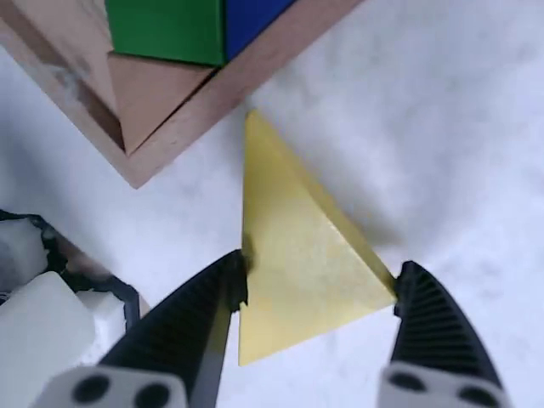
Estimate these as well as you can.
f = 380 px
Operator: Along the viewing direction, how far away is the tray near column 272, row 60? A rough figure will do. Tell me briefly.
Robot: Maybe 10 cm.
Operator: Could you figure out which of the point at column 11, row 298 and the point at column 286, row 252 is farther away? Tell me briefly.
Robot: Probably the point at column 11, row 298.
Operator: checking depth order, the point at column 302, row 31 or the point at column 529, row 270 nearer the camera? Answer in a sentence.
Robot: That would be the point at column 302, row 31.
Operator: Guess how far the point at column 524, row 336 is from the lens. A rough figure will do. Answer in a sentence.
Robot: It's about 13 cm away.
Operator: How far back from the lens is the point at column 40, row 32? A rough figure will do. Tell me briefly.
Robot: Roughly 12 cm from the viewpoint.
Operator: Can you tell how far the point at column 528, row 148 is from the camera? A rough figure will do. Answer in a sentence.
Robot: Its depth is about 10 cm.
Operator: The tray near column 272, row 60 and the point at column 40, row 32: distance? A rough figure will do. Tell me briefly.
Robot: Straight line: 8 cm.
